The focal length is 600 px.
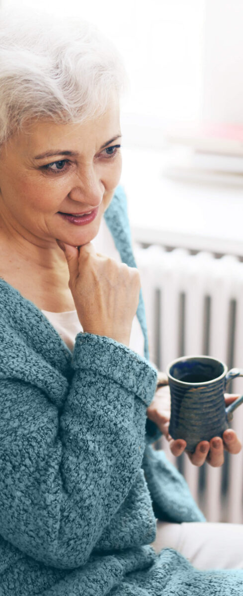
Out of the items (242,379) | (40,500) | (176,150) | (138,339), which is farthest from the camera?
(176,150)

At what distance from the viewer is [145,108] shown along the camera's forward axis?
6.30 ft

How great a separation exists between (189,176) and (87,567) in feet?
3.66

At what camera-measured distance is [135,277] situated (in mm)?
999

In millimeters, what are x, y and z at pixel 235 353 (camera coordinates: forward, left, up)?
(1581, -299, -146)

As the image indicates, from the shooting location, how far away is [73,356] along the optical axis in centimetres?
90

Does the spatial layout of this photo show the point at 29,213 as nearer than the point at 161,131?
Yes

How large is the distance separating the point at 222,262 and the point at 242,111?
1.69 feet

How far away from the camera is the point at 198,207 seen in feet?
5.26

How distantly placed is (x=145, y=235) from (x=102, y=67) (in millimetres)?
748

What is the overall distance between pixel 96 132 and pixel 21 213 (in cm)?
17

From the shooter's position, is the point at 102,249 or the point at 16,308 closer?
the point at 16,308

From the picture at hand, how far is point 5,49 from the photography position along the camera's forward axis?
807 mm

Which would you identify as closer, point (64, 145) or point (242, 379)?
point (64, 145)

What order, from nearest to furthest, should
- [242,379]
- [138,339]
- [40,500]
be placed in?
1. [40,500]
2. [138,339]
3. [242,379]

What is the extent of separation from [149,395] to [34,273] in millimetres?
278

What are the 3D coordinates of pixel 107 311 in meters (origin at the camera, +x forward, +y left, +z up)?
(0.92, 0.02, -0.02)

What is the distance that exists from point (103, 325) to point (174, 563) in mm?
436

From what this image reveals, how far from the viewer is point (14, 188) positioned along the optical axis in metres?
0.89

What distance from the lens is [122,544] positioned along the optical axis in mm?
932

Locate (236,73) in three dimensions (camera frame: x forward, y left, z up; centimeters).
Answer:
(166, -32, 62)

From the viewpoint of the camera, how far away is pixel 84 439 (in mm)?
824

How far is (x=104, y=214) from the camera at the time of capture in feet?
4.01
